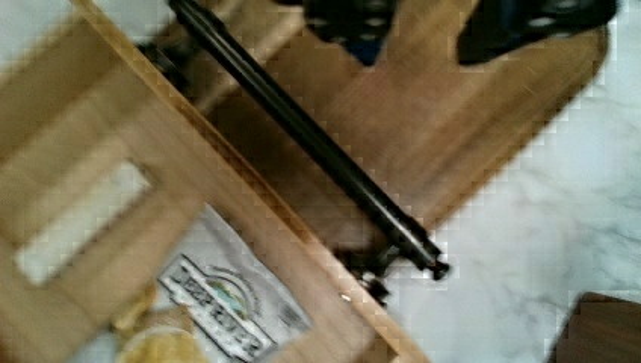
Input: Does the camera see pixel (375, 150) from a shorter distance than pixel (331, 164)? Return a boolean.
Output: False
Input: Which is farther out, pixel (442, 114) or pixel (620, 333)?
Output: Pixel (442, 114)
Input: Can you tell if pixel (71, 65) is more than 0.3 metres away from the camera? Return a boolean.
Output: True
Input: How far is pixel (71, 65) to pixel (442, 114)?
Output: 0.310 metres
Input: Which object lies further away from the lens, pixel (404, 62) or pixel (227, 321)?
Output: Pixel (404, 62)
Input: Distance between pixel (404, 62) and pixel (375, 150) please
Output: 0.084 metres
